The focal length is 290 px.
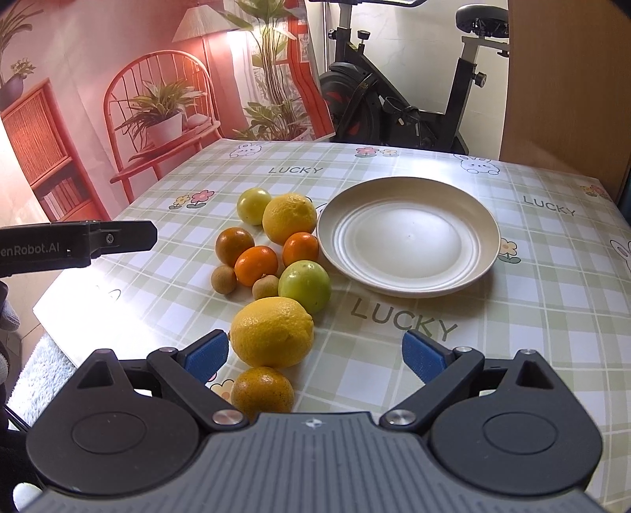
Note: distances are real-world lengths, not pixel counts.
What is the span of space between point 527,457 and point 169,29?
1.117 m

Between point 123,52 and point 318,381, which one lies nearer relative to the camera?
point 318,381

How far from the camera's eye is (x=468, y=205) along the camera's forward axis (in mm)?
305

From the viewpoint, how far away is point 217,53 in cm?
81.9

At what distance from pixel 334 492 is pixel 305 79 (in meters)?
1.381

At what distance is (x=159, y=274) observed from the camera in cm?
32.8

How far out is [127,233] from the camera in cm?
13.7

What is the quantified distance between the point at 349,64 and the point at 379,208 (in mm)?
1055

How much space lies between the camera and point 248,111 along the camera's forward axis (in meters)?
1.048

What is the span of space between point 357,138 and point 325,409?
1297 mm

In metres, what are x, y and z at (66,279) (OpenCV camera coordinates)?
(-0.404, 0.031, 0.353)

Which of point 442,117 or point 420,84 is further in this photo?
point 420,84

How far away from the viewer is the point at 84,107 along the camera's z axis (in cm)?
60.0

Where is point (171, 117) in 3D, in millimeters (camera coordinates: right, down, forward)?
(-481, -486, 830)

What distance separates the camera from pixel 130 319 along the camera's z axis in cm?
27.8

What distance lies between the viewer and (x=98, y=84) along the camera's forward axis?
59.1 cm

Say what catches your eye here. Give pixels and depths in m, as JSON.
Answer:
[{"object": "tablecloth", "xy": [512, 336], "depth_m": 0.201}, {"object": "green fruit", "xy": [304, 285], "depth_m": 0.233}, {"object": "cream plate", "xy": [408, 272], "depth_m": 0.272}]
